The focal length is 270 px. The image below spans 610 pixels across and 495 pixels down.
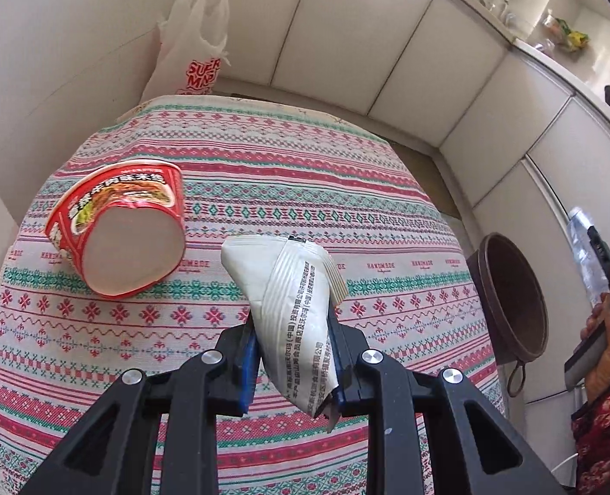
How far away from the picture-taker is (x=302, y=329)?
88 mm

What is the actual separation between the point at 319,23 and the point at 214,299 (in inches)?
35.91

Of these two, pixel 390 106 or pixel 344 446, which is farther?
pixel 390 106

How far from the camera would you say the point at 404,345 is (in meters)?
0.265

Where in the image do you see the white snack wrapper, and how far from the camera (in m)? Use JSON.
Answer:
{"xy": [297, 315], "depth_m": 0.092}

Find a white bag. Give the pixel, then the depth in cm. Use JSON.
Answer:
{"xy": [193, 47], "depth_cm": 47.9}

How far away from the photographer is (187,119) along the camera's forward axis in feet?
1.128

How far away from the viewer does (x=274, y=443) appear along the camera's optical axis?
6.78 inches

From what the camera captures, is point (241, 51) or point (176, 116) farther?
point (241, 51)

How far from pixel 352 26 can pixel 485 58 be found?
57.4 centimetres

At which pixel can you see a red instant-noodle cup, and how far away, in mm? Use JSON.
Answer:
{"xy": [121, 228], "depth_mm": 147}

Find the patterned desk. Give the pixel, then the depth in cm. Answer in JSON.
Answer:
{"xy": [340, 199], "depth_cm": 34.9}

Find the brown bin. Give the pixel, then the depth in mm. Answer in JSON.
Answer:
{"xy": [513, 297], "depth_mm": 473}

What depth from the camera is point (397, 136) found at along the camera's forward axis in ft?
3.544

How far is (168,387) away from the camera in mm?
65

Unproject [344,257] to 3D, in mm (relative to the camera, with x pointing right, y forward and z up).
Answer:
(45, 298, -12)

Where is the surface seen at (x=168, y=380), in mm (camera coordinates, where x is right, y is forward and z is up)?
(-42, 68, -42)

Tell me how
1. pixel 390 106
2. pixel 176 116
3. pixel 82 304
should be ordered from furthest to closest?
pixel 390 106, pixel 176 116, pixel 82 304

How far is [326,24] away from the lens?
654 millimetres

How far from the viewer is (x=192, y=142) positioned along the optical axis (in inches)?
12.48

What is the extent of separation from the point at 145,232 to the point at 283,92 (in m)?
0.939

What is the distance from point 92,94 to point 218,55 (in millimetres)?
344
